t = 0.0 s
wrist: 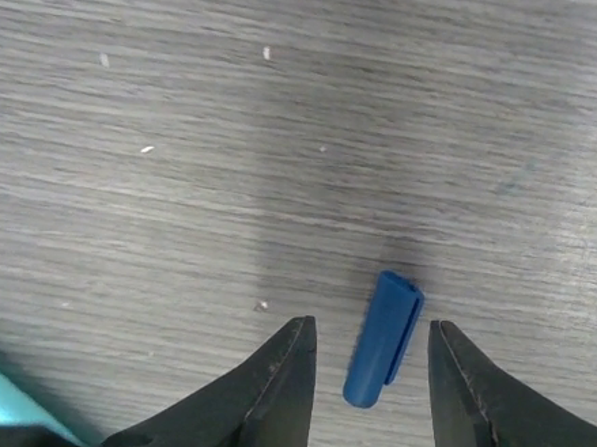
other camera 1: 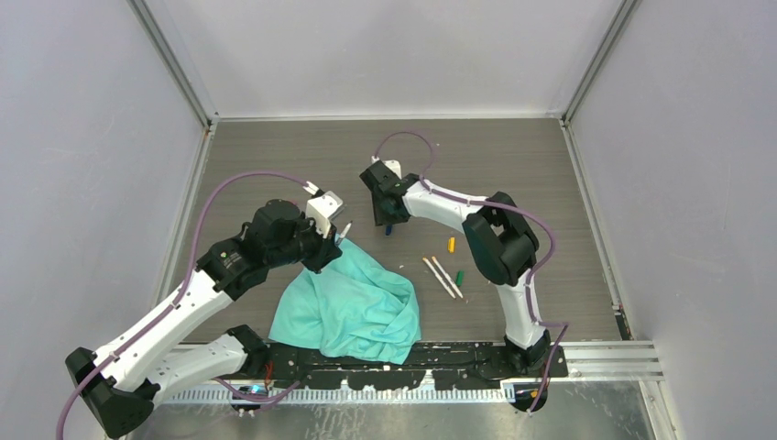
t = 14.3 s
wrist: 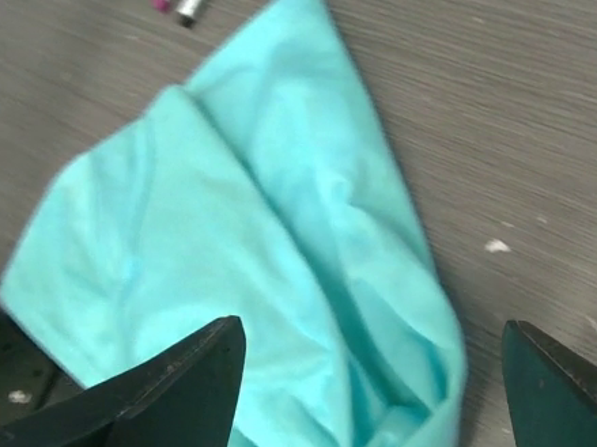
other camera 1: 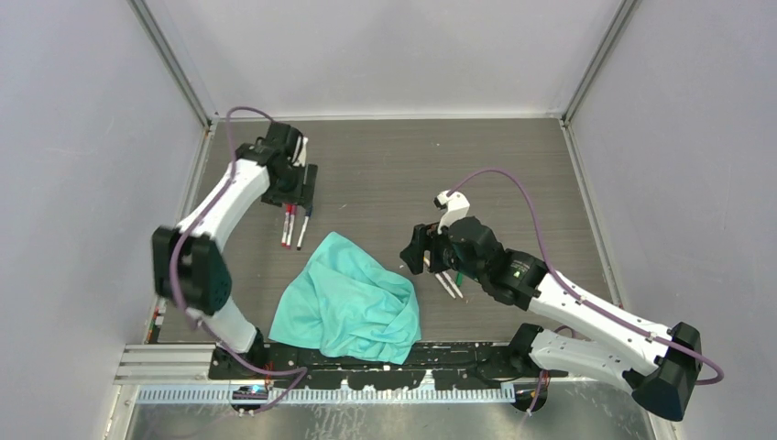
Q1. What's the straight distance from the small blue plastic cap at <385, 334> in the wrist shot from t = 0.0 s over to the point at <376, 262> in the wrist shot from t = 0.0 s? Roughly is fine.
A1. 21 mm

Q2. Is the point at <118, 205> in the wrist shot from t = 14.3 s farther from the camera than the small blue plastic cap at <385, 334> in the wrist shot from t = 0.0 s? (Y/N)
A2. Y

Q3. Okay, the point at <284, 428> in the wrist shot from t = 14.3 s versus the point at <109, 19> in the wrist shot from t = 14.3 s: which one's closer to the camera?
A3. the point at <284, 428> in the wrist shot from t = 14.3 s

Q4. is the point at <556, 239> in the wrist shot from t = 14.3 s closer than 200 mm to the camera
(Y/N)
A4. N

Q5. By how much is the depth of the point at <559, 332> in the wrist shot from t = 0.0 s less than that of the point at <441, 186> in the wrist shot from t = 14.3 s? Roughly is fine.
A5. 164 mm

